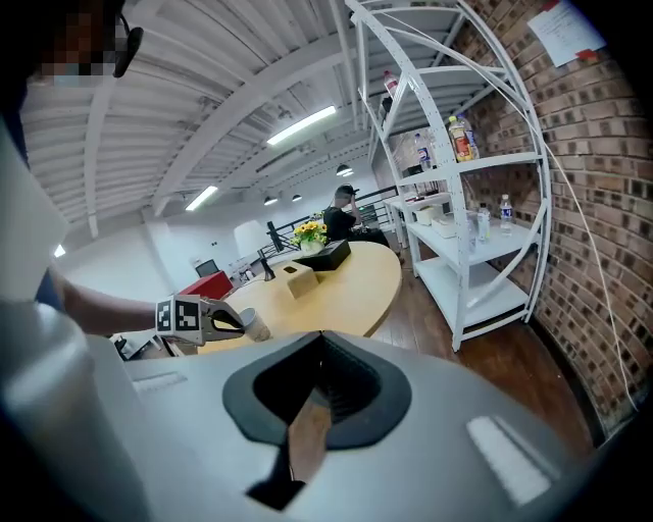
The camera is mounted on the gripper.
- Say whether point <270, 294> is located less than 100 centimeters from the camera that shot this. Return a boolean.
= true
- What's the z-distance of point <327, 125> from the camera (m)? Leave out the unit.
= 2.514
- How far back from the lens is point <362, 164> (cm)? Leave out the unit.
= 428.9
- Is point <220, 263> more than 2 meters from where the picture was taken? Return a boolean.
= true
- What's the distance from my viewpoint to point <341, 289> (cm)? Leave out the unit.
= 50.1
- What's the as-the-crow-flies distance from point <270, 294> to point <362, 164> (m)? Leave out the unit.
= 4.972
